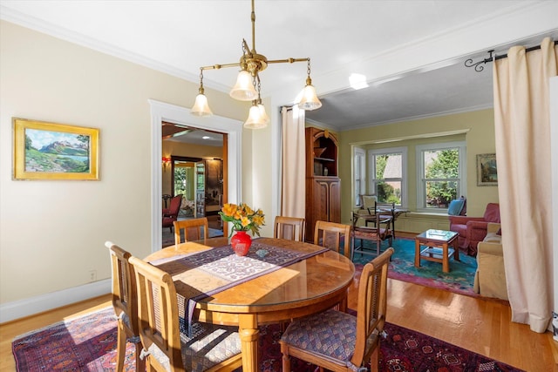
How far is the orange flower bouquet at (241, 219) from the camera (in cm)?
184.1
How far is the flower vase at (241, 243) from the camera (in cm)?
182.2
